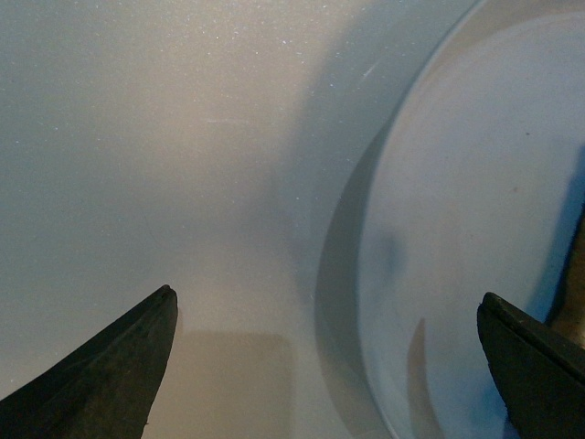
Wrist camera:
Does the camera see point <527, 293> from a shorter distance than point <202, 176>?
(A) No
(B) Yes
(A)
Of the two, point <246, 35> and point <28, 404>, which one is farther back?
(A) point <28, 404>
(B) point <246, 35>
(B)
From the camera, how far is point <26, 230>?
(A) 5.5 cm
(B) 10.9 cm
(B)
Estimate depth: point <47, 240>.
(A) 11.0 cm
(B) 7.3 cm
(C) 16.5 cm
(A)
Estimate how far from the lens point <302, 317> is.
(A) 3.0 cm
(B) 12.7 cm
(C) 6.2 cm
(B)
